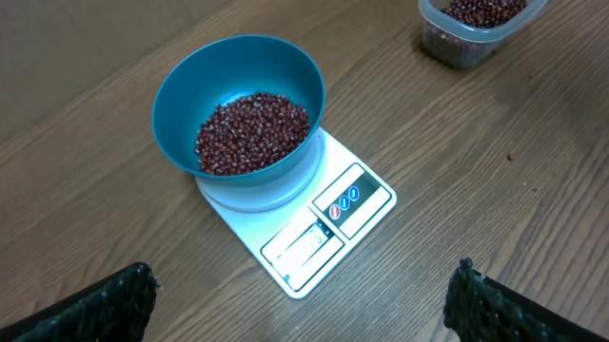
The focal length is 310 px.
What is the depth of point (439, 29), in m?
0.37
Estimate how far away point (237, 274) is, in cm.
32.2
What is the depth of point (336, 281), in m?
0.31
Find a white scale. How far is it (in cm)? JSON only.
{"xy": [301, 218], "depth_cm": 32.0}
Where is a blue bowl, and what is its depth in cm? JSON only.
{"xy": [245, 65], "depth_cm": 35.2}
